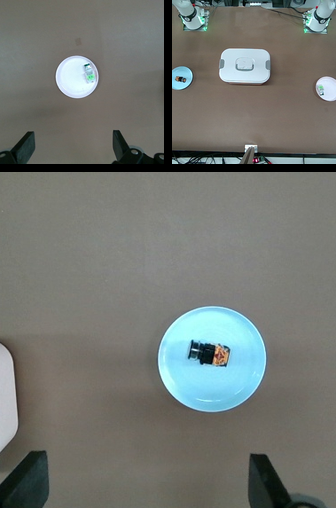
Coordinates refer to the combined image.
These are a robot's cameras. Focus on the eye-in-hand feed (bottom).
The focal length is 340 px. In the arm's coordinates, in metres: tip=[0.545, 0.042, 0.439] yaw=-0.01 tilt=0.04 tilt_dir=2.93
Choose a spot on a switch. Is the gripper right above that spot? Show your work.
Switch: at (207, 355)
Spot straight below the gripper: (175, 344)
Error right in the picture ≈ 0.054 m
Error up in the picture ≈ -0.015 m
Picture right, in the arm's axes = (cos(yaw), sin(yaw)) = (cos(-0.01), sin(-0.01)) = (1.000, -0.010)
Picture up, in the arm's axes = (-sin(yaw), cos(yaw)) = (0.010, 1.000)
Move = error right * picture right + error up * picture up = 0.054 * (1.000, -0.010) + (-0.015) * (0.010, 1.000) = (0.054, -0.016) m
Goal = tip + move = (0.545, 0.042) + (0.054, -0.016) = (0.599, 0.026) m
Distance to move = sqrt(0.054^2 + (-0.016)^2) = 0.056 m
Lined up (within 0.02 m)? 0.056 >= 0.02, so no
